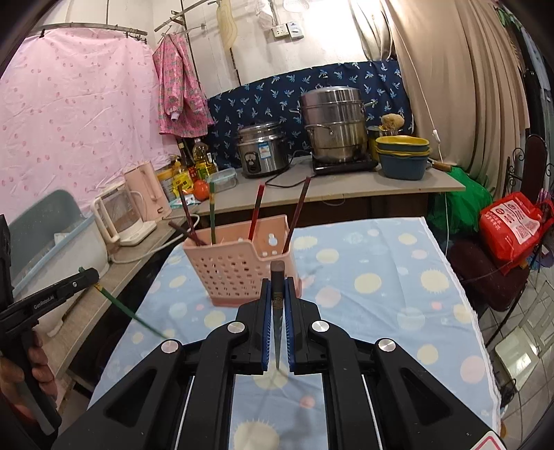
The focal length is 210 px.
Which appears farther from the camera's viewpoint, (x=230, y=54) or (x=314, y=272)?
(x=230, y=54)

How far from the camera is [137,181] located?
2.197ft

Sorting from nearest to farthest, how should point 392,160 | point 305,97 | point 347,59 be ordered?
point 392,160, point 305,97, point 347,59

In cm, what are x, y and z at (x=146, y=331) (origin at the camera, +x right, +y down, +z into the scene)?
(-28.4, 21.4, 36.4)

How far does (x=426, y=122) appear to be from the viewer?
78.0 centimetres

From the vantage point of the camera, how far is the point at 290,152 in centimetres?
125.5

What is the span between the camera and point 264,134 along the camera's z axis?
3.072ft

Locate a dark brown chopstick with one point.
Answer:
[277, 304]

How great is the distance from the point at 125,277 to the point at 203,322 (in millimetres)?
286

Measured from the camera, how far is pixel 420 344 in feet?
0.760

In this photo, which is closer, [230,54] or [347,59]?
[347,59]

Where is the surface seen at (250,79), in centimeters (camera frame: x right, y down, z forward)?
(-17.2, -95.1, 108.1)

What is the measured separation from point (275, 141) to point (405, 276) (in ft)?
2.731

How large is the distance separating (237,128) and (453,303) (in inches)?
52.03

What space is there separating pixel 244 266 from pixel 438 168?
0.920 m

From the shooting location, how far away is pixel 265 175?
1035 mm

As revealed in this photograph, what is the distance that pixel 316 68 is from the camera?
2.959ft

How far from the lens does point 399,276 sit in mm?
356
